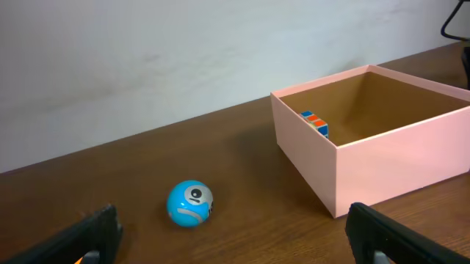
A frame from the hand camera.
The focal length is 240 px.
**Need the left-right offset of the blue ball wrt the fingertips. Give it in m.**
left 0.054 metres

**What's the along-axis gap between the gripper tips and the blue ball, in m?**
0.147 metres

